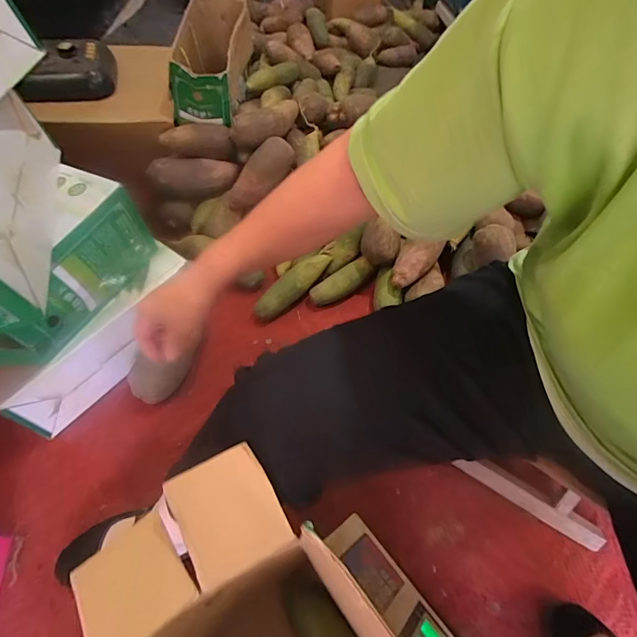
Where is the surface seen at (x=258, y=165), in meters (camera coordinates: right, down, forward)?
(-0.126, -0.321, 0.818)

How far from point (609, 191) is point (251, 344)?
2.121 ft

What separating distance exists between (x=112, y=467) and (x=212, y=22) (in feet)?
3.589

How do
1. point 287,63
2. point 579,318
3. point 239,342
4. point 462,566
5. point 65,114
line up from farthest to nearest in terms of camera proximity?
point 287,63 > point 65,114 > point 239,342 > point 462,566 > point 579,318

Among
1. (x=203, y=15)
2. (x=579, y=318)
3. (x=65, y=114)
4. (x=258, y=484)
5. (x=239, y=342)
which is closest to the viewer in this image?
(x=579, y=318)

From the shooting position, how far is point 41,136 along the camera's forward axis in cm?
59.7

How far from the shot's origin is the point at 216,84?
2.640 feet

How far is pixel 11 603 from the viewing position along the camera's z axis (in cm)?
53.3

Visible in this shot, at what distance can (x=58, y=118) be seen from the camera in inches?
35.24

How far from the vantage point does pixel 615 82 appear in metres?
0.151

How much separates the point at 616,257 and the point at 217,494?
0.883ft

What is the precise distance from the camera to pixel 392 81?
1268mm

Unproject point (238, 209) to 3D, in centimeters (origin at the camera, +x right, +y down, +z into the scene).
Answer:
(-17.7, -24.1, 86.3)

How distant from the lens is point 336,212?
356mm

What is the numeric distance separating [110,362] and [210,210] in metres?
0.384

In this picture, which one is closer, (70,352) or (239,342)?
(70,352)

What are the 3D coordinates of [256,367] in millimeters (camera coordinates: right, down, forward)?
(-53, 41, 329)

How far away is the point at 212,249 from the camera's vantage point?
376mm

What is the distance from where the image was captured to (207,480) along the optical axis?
26.2cm

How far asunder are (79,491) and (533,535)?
0.700 metres

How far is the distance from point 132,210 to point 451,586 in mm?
738

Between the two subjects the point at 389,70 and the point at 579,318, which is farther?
the point at 389,70

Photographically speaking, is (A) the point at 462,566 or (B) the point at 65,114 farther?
(B) the point at 65,114
